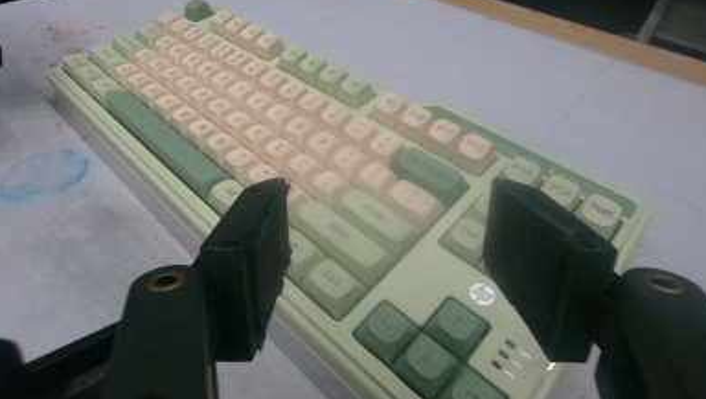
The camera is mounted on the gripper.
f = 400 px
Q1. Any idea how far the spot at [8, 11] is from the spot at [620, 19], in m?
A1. 1.629

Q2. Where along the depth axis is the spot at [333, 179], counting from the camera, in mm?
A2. 200

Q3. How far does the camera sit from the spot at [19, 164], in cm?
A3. 25.2

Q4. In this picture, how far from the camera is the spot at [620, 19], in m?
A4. 1.342

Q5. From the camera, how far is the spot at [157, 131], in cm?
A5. 22.8

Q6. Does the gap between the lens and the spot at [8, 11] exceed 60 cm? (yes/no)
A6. no

